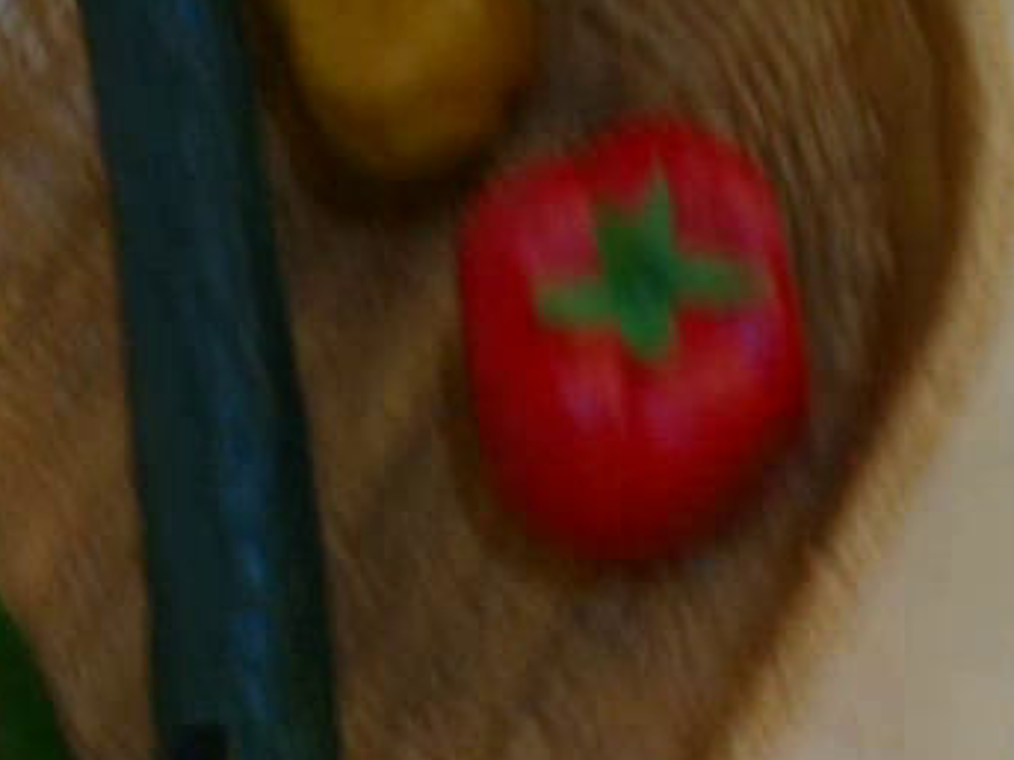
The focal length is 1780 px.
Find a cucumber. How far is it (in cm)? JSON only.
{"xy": [220, 436], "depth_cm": 36.9}
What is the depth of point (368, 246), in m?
0.430
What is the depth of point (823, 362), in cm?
36.2
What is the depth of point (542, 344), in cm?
34.3
